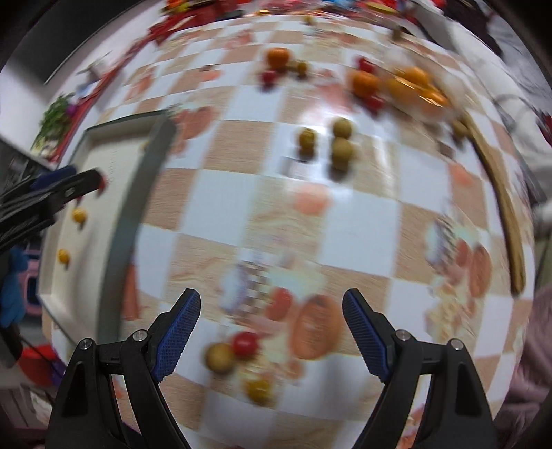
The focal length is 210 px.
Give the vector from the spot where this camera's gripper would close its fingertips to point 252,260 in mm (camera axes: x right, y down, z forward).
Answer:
(-16, -17, 40)

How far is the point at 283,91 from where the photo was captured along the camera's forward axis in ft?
0.683

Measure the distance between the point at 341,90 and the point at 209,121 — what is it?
0.160 metres

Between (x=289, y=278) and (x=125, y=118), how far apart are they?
286 mm

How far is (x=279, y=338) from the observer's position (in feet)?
0.499

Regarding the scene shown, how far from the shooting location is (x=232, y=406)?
0.142 meters

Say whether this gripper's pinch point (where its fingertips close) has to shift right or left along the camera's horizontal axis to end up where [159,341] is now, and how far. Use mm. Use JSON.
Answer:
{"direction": "left", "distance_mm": 45}

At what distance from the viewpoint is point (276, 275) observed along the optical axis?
6.45 inches

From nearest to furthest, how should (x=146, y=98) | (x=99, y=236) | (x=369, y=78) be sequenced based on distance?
(x=369, y=78) < (x=99, y=236) < (x=146, y=98)

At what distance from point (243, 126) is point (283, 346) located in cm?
21.3

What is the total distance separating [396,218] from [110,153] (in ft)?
1.207

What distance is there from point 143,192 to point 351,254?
0.207 metres

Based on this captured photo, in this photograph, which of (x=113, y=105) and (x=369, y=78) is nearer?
(x=369, y=78)

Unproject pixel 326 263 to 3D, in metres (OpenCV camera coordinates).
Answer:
(0.043, 0.022, 0.160)

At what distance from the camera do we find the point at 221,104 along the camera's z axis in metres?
0.218

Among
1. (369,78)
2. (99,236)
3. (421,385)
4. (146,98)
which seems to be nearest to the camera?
(421,385)

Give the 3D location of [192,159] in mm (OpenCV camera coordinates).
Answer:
(-83, -81, 203)

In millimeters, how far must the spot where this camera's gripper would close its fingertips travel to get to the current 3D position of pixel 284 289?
33

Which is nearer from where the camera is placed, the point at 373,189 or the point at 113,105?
the point at 373,189

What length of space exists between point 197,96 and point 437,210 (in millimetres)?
316

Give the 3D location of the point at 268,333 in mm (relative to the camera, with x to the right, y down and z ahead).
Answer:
(-2, 76, 154)

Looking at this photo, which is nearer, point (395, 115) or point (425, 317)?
point (425, 317)

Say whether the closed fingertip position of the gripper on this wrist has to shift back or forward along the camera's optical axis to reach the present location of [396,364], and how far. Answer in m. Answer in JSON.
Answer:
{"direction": "back", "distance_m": 0.073}

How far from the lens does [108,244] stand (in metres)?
0.195

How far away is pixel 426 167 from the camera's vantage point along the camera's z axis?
0.533ft

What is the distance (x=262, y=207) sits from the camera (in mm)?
178

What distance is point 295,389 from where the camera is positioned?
0.139m
